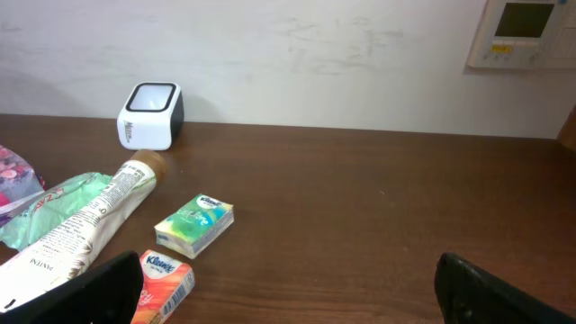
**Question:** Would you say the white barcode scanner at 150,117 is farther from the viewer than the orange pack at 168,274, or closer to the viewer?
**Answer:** farther

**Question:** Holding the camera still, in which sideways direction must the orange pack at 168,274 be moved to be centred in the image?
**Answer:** right

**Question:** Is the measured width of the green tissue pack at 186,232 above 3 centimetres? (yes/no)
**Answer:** Yes.

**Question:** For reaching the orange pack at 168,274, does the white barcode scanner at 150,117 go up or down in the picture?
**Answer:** down

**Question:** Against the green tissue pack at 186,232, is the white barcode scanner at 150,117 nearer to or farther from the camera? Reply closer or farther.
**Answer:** farther

